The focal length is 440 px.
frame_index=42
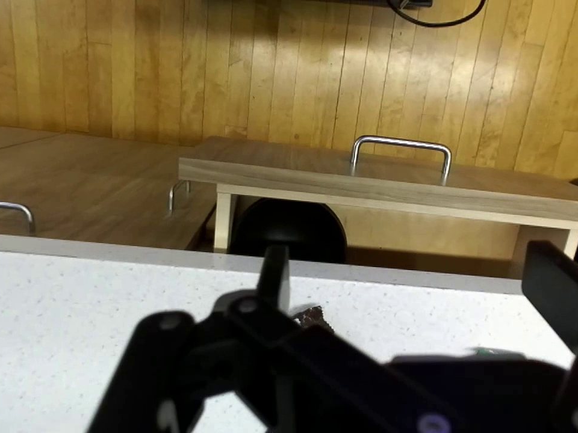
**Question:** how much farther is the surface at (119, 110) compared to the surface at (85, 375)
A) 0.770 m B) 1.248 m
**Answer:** A) 0.770 m

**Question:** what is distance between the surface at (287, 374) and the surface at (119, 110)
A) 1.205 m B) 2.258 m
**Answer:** A) 1.205 m

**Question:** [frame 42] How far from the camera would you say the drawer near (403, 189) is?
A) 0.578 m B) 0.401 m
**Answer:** B) 0.401 m

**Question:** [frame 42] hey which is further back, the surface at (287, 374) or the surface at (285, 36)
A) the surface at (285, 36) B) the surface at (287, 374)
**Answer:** A) the surface at (285, 36)

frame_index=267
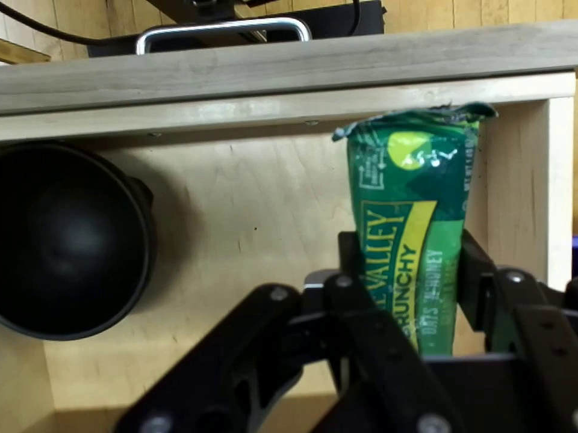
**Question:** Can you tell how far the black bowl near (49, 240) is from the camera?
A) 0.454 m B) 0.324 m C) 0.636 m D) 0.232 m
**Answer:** B) 0.324 m

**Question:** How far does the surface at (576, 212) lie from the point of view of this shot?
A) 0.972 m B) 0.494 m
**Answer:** A) 0.972 m

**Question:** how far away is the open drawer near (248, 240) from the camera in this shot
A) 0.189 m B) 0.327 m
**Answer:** B) 0.327 m

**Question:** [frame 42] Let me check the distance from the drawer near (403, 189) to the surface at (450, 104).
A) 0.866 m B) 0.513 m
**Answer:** A) 0.866 m

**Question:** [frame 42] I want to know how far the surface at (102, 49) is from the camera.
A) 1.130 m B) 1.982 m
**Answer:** A) 1.130 m

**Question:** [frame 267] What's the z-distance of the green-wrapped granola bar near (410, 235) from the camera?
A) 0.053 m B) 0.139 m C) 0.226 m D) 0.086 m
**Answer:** B) 0.139 m

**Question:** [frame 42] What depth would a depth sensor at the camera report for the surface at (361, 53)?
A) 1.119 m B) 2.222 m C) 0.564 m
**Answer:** A) 1.119 m

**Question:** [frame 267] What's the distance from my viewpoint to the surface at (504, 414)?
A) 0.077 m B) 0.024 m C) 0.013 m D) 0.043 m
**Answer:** A) 0.077 m

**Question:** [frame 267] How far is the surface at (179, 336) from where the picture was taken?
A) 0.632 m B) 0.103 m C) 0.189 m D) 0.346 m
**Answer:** D) 0.346 m

